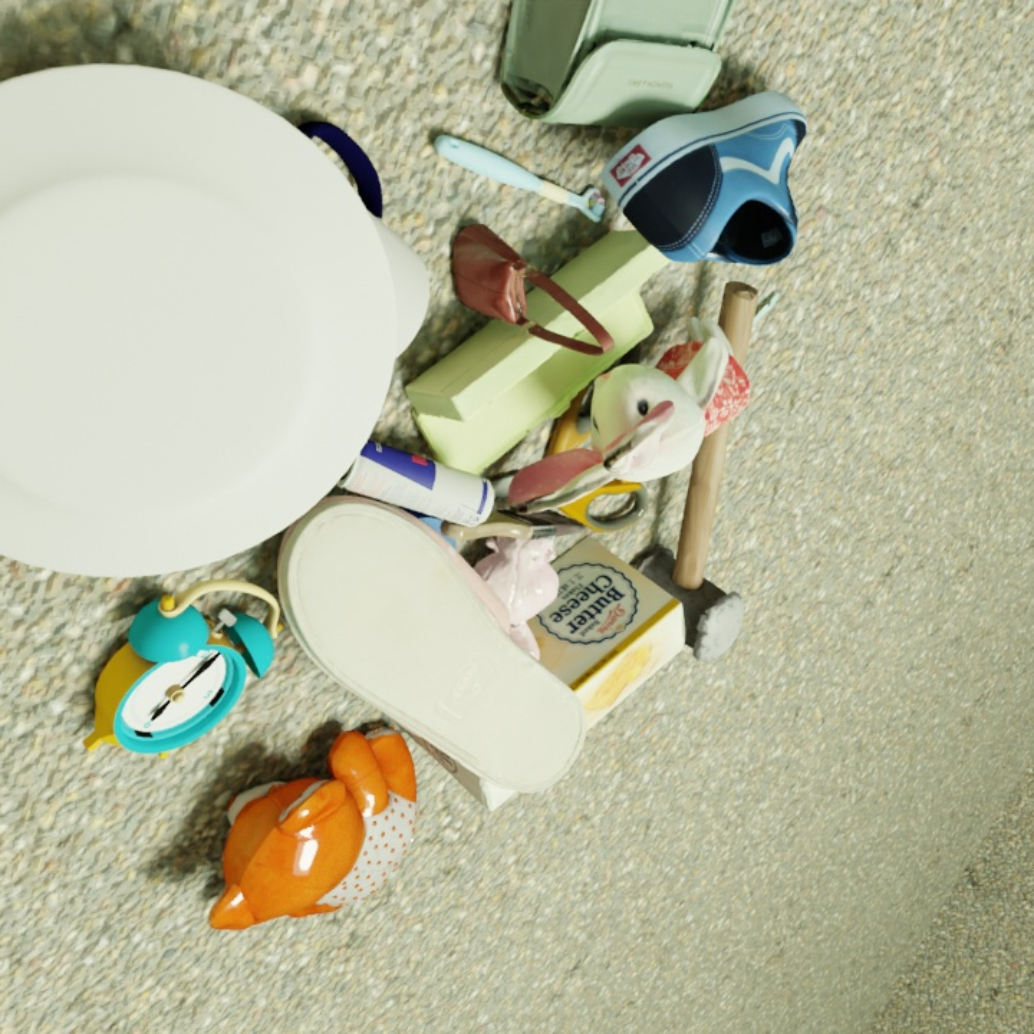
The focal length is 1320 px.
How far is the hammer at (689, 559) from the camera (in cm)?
102.9
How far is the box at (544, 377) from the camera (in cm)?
83.7
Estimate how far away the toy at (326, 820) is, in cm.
91.6
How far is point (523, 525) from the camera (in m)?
0.881
